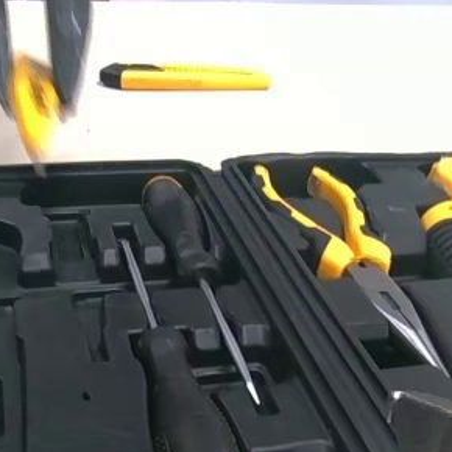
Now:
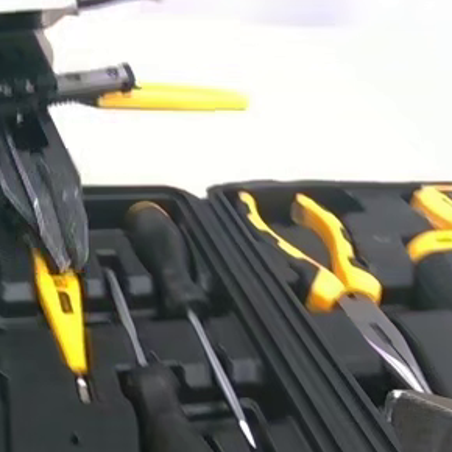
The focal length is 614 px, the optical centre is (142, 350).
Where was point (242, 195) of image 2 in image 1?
[257, 168]
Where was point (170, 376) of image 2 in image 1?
[179, 338]
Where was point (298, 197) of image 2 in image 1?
[314, 169]
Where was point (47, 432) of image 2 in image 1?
[60, 389]
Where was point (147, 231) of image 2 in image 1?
[161, 203]
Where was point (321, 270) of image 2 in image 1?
[333, 239]
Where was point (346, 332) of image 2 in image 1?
[355, 299]
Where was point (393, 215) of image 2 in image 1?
[409, 186]
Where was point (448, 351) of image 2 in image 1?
out of view
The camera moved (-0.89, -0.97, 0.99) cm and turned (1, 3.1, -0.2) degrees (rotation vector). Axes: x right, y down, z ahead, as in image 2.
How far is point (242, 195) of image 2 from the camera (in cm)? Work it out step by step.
Same point in image 1: (257, 168)
Lens distortion: small
With the camera's turn undone = (257, 168) rotated by (-1, -3.1, 0.2) degrees = (223, 181)
Shift in x = 223 − 242 = -19 px
Pixels from centre = 223 − 142 = 81 px
Depth = (focal length × move right − pixels from centre × move ahead) ÷ shift = (614 × (-0.89) − 81 × 0.99) ÷ (-19) = (-546.46 − 80.19) ÷ (-19) = -626.65 ÷ (-19) = 33.0 cm
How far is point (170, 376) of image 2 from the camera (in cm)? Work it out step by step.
Same point in image 1: (179, 338)
Lens distortion: small
With the camera's turn undone = (179, 338) rotated by (-1, -3.1, 0.2) degrees = (146, 349)
Shift in y = 349 − 376 = -27 px
Pixels from centre = 349 − 350 = -1 px
Depth = (focal length × move down − pixels from centre × move ahead) ÷ shift = (614 × (-0.97) − (-1) × 0.99) ÷ (-27) = (-595.58 − (-0.99)) ÷ (-27) = -594.59 ÷ (-27) = 22.0 cm
